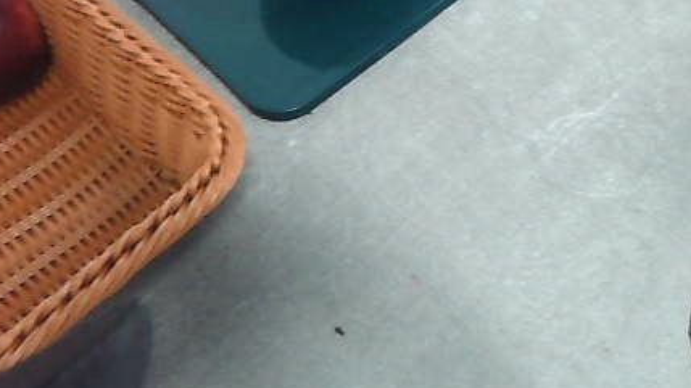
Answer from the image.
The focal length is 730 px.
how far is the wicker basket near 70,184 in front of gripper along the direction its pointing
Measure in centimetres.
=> 23.2 cm
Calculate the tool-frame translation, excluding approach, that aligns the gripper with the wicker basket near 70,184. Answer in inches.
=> Left: 7.0 in, then down: 3.1 in
